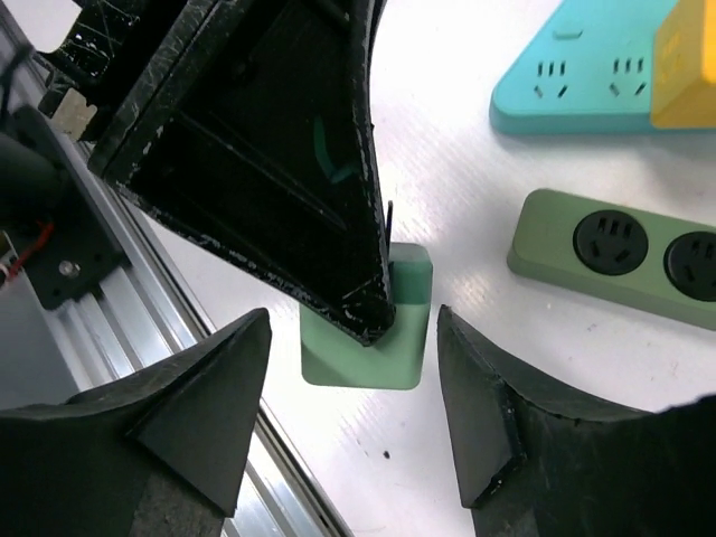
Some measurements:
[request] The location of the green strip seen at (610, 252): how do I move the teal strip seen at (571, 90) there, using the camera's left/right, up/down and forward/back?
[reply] 0.6 centimeters to the right, 9.7 centimeters down, 3.0 centimeters back
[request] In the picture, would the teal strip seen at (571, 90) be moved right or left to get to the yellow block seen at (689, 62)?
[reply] right
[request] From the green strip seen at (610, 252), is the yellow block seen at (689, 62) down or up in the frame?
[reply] up
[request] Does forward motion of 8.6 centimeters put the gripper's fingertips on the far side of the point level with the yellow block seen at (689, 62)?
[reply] nope
